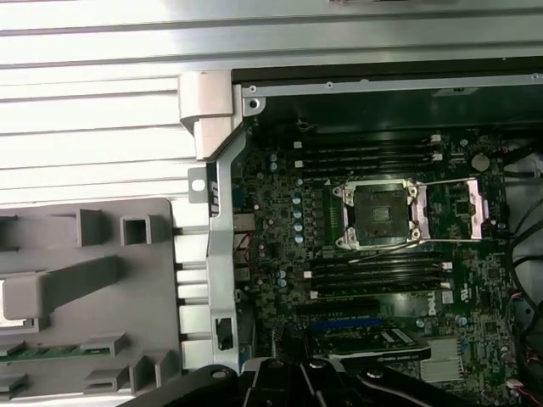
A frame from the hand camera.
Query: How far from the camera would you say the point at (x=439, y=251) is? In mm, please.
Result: Depth: 366 mm.
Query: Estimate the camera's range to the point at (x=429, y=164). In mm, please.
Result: I'd say 364 mm.
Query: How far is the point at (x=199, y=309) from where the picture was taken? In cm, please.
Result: The point at (x=199, y=309) sits about 37.7 cm away.
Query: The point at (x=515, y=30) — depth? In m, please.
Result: 0.388 m or so.
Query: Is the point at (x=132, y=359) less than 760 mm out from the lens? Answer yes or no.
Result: Yes
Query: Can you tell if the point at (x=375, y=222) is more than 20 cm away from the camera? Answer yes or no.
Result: Yes
